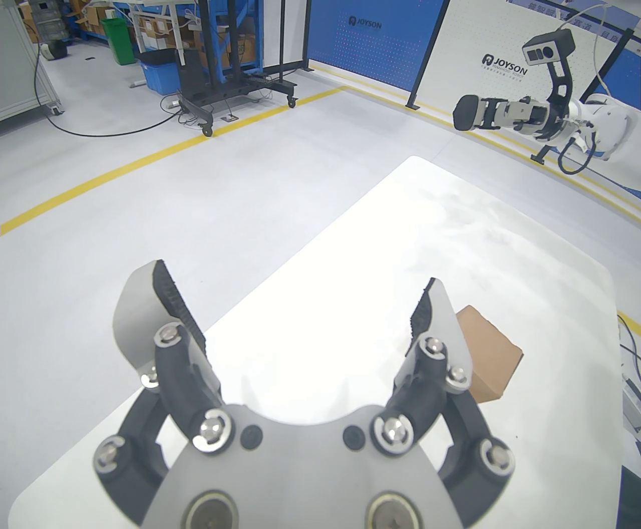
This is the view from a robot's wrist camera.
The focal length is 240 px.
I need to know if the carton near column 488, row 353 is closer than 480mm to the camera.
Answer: Yes
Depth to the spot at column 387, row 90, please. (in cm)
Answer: 274.6cm
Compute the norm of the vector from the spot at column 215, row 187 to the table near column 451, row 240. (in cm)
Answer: 136.8cm
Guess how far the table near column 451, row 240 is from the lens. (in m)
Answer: 0.500m
